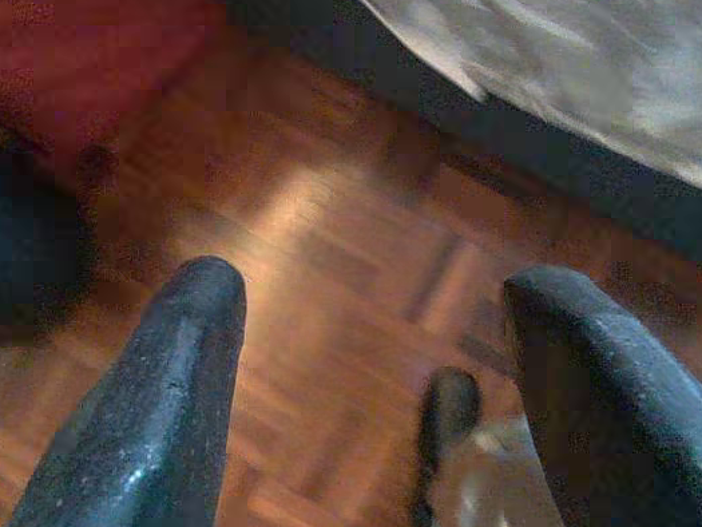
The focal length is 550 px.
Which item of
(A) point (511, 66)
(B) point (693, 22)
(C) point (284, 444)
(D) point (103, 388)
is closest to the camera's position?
(D) point (103, 388)

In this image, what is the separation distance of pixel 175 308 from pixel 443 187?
0.637 meters

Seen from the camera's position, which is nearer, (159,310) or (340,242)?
(159,310)

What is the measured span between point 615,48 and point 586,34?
0.081ft

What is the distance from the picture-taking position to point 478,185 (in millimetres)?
688

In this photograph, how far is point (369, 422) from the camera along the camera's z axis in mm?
663

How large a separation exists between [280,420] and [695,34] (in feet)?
1.836

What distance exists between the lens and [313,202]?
689 millimetres

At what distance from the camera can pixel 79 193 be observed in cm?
70.7

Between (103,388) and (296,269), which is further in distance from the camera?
(296,269)

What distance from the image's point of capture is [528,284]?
0.308 ft

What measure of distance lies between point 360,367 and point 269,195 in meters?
0.246

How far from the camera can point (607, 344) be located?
0.071 metres

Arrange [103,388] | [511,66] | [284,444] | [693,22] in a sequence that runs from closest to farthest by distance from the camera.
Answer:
1. [103,388]
2. [693,22]
3. [511,66]
4. [284,444]

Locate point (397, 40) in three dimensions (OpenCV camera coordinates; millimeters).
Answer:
(45, -220, 530)

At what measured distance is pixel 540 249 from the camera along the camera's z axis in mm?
681

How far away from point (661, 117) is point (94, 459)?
0.507 m

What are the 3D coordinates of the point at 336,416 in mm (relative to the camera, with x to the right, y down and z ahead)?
(-20, 188, 664)

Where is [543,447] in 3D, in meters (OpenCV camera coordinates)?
(0.031, 0.030, 0.088)

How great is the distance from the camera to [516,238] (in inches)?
26.87

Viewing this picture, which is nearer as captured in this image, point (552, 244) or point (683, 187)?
point (683, 187)

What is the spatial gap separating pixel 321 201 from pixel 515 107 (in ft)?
0.861

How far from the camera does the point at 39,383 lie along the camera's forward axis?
0.685m
